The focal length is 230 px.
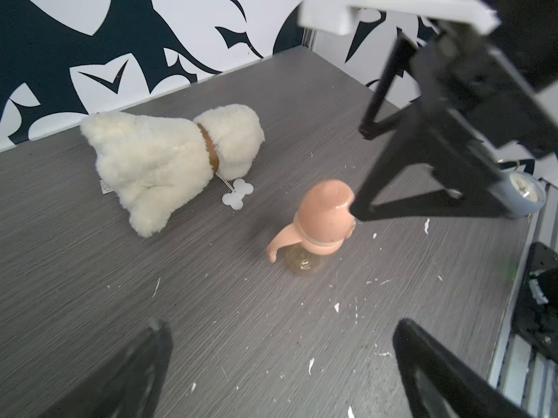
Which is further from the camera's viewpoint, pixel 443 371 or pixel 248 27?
pixel 248 27

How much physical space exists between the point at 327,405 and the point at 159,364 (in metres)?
0.257

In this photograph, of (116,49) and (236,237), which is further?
(116,49)

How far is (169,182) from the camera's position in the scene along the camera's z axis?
12.10 inches

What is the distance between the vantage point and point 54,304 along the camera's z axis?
0.272 m

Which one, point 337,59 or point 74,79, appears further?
point 337,59

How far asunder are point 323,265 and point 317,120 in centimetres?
32.9

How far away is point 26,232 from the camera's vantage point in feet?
1.005

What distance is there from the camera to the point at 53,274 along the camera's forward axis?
0.944ft

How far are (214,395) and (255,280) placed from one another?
0.404 ft

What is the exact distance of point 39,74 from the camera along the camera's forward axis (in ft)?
1.197

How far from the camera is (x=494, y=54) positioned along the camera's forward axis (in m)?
0.086

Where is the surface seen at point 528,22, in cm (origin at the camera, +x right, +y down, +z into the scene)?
(10.6, -7.4, 9.6)

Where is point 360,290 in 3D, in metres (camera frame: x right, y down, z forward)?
(0.118, 0.110, 0.344)

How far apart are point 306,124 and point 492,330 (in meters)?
0.459

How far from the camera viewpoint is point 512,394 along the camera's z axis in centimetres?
30.7

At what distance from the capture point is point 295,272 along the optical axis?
34.1 centimetres

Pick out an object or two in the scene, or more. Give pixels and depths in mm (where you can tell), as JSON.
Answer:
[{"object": "two-handled ring", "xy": [281, 243]}, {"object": "cream plush dog", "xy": [168, 160], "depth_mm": 292}, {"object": "amber bottle", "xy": [304, 264], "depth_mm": 345}]
